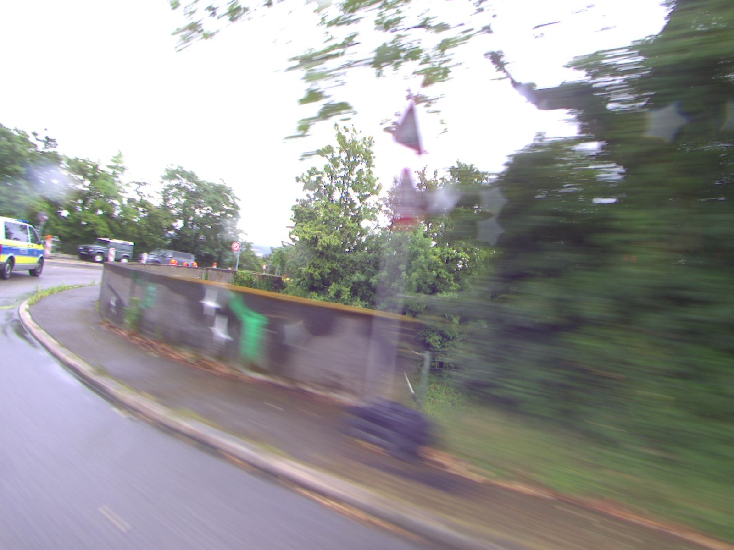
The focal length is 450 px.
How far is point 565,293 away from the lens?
15.1 ft

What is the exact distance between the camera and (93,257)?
37.0 meters

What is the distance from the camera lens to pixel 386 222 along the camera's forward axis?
102ft

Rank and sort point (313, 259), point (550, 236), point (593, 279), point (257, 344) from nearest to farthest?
point (593, 279), point (550, 236), point (257, 344), point (313, 259)

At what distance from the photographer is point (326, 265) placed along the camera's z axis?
29.8m

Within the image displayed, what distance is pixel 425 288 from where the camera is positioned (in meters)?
30.4

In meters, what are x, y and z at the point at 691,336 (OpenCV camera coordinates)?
(3.16, 0.58, 4.22)

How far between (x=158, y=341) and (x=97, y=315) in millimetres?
3864

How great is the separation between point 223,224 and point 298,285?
16755mm

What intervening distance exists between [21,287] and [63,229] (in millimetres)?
29049

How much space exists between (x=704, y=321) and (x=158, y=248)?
51.5 metres

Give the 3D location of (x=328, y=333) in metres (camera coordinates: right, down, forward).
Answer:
(-0.46, 0.69, 5.48)

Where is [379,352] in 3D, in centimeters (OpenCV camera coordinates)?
(14, 85, 515)

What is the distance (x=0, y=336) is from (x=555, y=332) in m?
8.20

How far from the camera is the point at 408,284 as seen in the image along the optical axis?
1121 inches

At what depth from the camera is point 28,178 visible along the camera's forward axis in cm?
3707

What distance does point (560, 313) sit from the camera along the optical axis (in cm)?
469

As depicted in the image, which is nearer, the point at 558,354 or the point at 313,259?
the point at 558,354

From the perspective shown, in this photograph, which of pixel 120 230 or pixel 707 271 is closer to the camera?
pixel 707 271

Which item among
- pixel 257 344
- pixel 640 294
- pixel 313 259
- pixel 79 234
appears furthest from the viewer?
pixel 79 234

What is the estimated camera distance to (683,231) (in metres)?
4.27

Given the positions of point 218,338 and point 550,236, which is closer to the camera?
point 550,236

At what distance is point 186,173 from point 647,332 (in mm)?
49355
